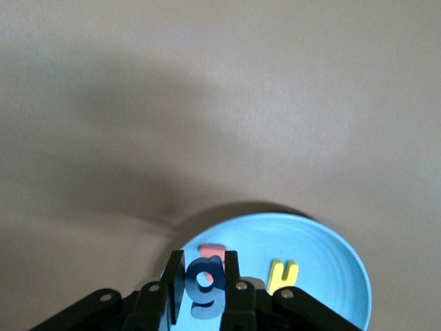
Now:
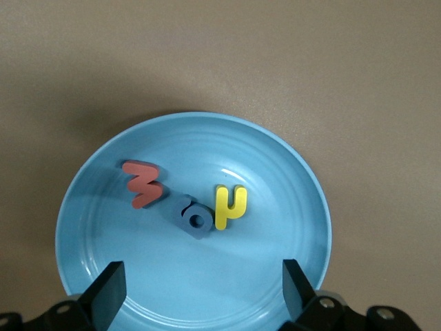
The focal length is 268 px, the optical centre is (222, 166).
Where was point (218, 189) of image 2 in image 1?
[275, 265]
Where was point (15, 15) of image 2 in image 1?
[111, 138]
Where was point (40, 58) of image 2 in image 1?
[129, 169]
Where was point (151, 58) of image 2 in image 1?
[219, 162]
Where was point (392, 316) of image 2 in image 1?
on the gripper
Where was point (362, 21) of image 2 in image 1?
[394, 120]
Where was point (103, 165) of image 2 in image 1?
[185, 254]
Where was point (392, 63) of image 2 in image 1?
[420, 152]
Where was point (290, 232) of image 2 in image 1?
[334, 293]
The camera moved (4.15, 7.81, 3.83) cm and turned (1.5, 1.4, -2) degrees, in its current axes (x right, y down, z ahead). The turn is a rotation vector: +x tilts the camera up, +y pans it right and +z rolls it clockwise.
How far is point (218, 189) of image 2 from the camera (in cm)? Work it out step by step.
Match in image 1: (275, 265)
Lens distortion: small
With the camera's turn undone = (275, 265) rotated by (-1.5, -1.4, 2) degrees = (265, 274)
Disparity in y = 274 - 189 = 85 px
Pixels from centre = 274 - 166 = 108 px
Depth = (focal length × move down - pixels from centre × move ahead) / disparity = (268 × 7.81 - 108 × 3.83) / 85 = (2093.08 - 413.64) / 85 = 1679.44 / 85 = 19.8 cm
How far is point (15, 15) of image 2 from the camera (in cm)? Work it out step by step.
Match in image 1: (111, 138)
Lens distortion: small
With the camera's turn undone = (111, 138) rotated by (-1.5, -1.4, 2) degrees = (104, 141)
Disparity in y = 141 - 15 = 126 px
Pixels from centre = 141 - 166 = -25 px
Depth = (focal length × move down - pixels from centre × move ahead) / disparity = (268 × 7.81 - (-25) × 3.83) / 126 = (2093.08 - (-95.75)) / 126 = 2188.83 / 126 = 17.4 cm
